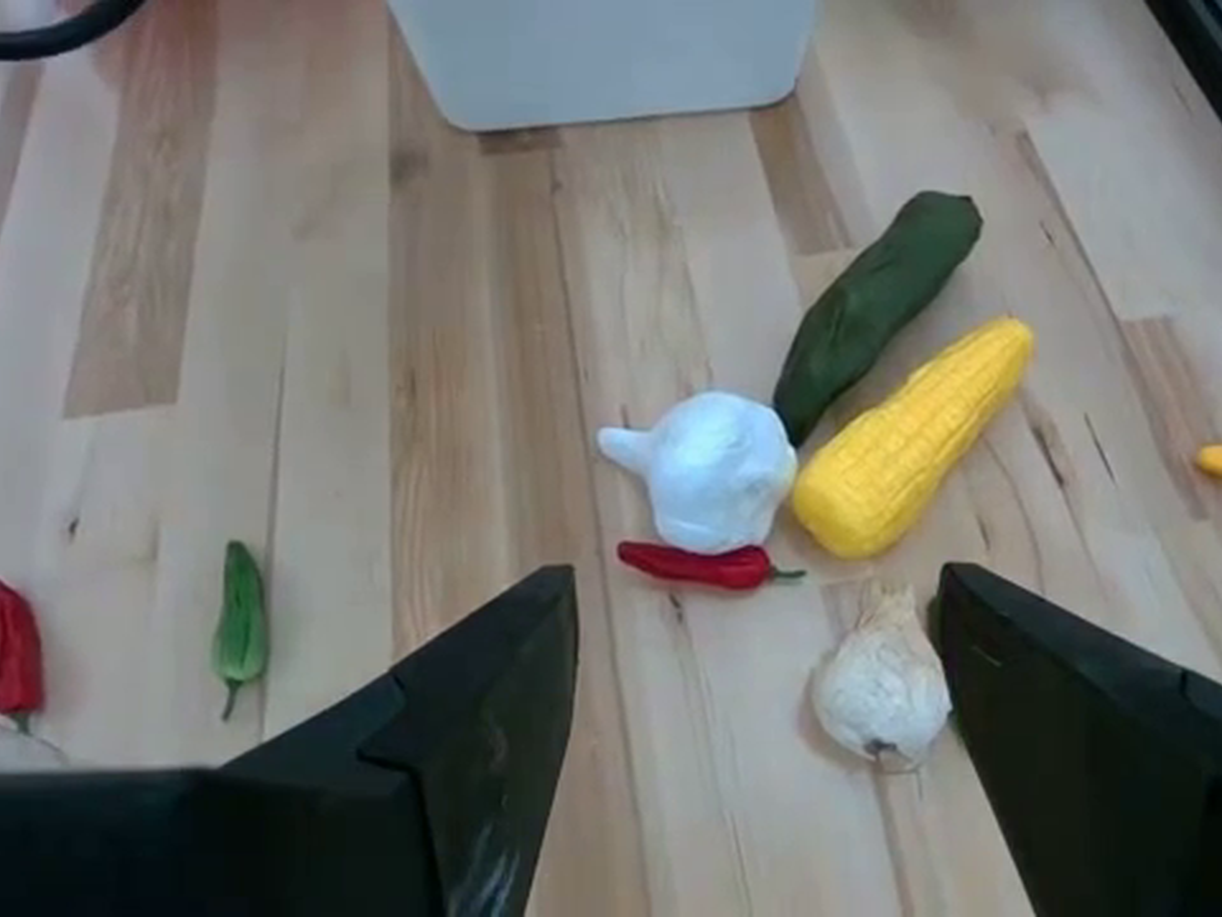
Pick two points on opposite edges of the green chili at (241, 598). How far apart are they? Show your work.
Real span ≈ 5.5 cm
Endpoints: (241, 541), (241, 691)
Apparent span = 691 - 541 = 150 px
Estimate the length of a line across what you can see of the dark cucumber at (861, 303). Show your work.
Real span ≈ 3.2 cm
Endpoints: (836, 280), (895, 333)
Apparent span = sqrt((895 - 836)^2 + (333 - 280)^2) = 79 px
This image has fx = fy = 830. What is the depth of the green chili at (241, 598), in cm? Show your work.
Depth = focal length * real span / apparent span = 830 * 5.5 / 150 = 30.4 cm
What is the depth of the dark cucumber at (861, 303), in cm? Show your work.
Depth = focal length * real span / apparent span = 830 * 3.2 / 79 = 33.6 cm
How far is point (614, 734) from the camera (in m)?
0.28
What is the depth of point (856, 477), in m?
0.28
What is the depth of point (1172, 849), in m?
0.06
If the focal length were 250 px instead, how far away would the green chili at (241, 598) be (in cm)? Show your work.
Depth = focal length * real span / apparent span = 250 * 5.5 / 150 = 9.2 cm
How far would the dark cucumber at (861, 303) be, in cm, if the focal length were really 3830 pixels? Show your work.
Depth = focal length * real span / apparent span = 3830 * 3.2 / 79 = 155.1 cm
